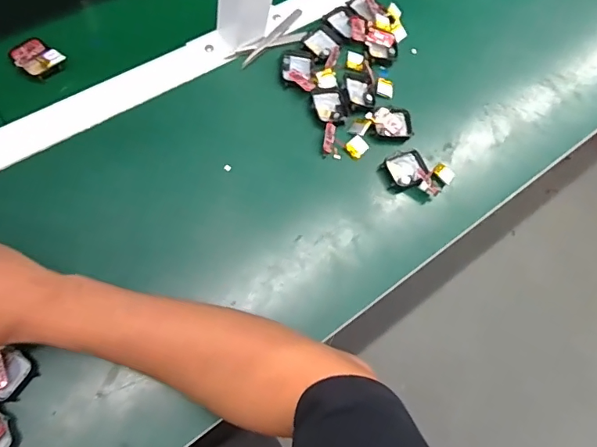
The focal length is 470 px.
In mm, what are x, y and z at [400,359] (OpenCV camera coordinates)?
(253, 341, 1185)

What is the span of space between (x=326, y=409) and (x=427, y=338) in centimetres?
94.9

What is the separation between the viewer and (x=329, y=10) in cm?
56.1

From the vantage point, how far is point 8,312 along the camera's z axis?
0.311 m

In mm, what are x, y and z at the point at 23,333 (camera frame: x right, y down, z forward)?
(-191, 76, 317)

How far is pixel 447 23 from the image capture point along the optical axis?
59.6 centimetres

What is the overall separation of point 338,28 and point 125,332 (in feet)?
1.344

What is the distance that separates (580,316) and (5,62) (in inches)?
52.98

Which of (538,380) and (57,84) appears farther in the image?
(538,380)

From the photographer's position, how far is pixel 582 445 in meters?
1.165

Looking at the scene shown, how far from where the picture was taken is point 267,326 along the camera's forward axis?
1.148ft

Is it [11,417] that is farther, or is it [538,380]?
[538,380]

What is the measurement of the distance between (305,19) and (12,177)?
14.09 inches

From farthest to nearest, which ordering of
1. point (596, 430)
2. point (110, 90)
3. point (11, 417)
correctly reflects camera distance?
point (596, 430) > point (110, 90) > point (11, 417)

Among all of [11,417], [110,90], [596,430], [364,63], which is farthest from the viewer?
[596,430]

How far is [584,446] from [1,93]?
138.5cm

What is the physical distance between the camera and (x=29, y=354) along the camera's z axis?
37.3cm

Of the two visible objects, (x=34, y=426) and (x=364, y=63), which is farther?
(x=364, y=63)

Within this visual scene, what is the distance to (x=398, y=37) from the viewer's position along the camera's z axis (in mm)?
563

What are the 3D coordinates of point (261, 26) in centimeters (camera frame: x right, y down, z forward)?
(-4.0, -21.2, 50.6)

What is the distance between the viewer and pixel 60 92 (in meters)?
0.481

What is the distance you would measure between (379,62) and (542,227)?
1.009 meters

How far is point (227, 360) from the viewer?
1.106ft
